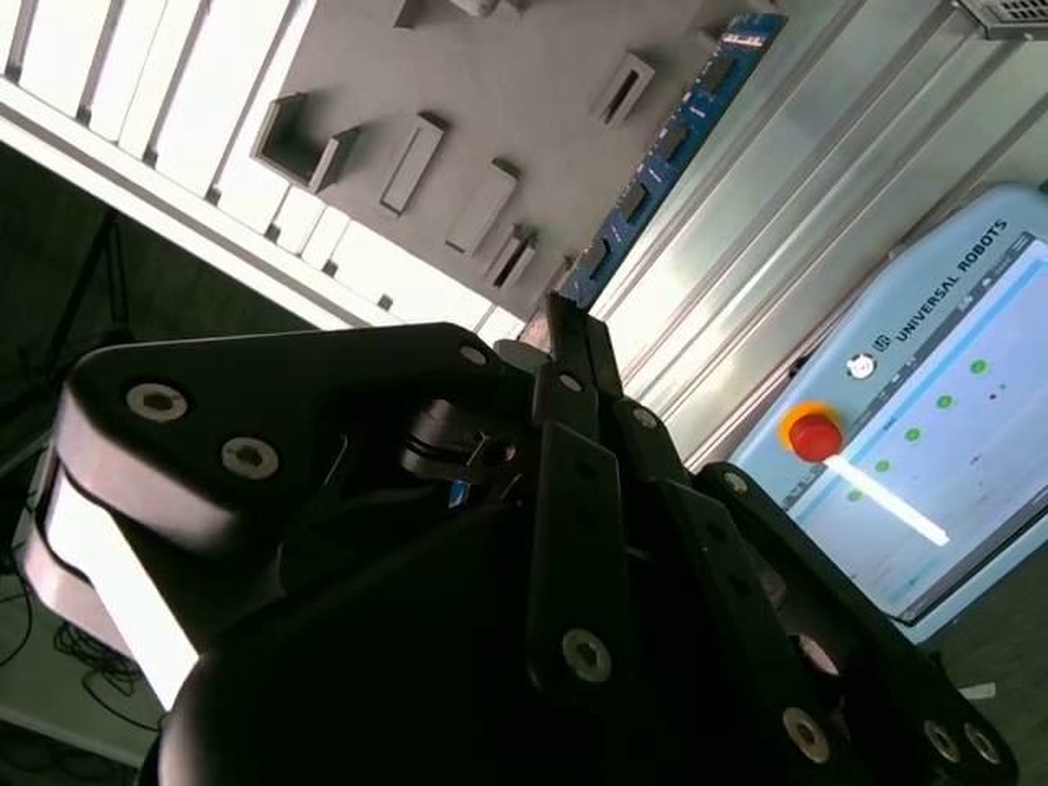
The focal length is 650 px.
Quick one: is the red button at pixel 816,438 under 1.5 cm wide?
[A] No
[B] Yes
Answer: [A]
